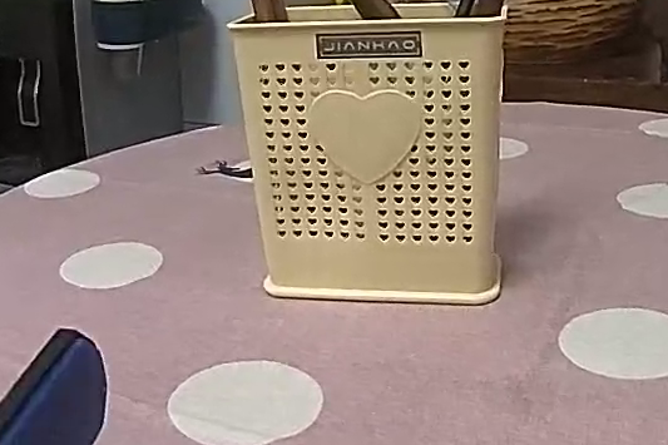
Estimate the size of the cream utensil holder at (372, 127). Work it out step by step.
Physical size: about 13.1 cm
Edge pixels: (250, 150), (498, 155)
Size in pixels = sqrt((498 - 250)^2 + (155 - 150)^2) = 248 px
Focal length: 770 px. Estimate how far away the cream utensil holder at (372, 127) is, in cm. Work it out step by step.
Distance = focal length * physical size / size in pixels = 770 * 13.1 / 248 = 40.7 cm
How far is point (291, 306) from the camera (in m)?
0.417
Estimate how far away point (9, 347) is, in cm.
36.2
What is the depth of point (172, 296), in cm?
43.0
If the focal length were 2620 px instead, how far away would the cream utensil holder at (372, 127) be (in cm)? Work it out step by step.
Distance = focal length * physical size / size in pixels = 2620 * 13.1 / 248 = 138.4 cm
